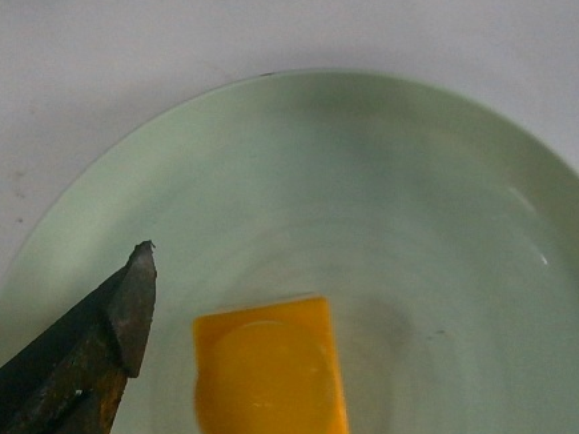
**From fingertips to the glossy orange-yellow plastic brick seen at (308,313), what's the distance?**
About 0.015m

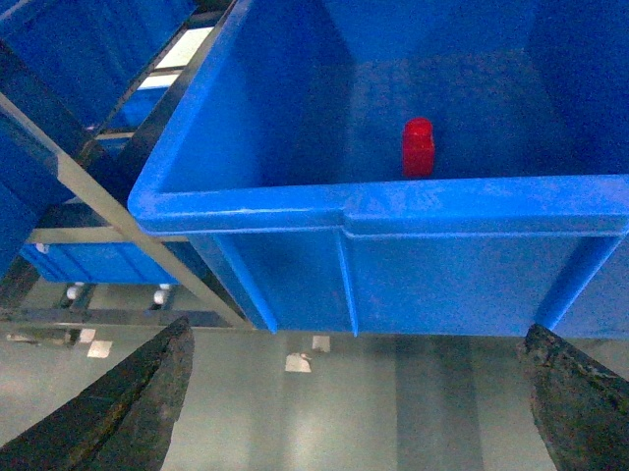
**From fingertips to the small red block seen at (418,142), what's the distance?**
About 0.314m

